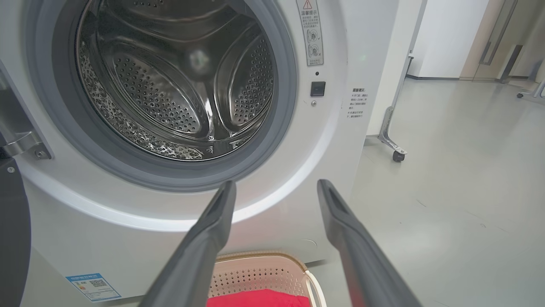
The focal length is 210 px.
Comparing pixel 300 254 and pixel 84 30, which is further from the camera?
pixel 300 254

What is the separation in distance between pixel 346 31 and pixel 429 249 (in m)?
0.779

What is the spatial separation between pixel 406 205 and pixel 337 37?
846 millimetres

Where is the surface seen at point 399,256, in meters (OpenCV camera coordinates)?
(0.402, 0.300, 0.649)

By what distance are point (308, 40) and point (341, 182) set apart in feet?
0.862

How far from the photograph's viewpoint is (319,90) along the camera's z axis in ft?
1.020

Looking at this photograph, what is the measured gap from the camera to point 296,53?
0.912ft

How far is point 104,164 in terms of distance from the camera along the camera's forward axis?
303 mm

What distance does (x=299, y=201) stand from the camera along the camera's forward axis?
0.425 metres

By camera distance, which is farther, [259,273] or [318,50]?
[259,273]

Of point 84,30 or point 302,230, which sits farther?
point 302,230

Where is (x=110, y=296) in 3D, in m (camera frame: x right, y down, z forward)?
(-0.356, 0.291, 0.432)

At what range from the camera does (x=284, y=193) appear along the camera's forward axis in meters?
0.393

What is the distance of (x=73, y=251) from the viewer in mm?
353

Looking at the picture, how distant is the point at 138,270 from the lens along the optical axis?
0.400m

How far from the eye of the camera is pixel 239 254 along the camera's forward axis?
435mm

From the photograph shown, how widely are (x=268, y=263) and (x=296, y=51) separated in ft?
1.317

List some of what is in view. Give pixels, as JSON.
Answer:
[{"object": "metal hinge", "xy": [25, 145]}, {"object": "washing machine door", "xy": [12, 238]}]
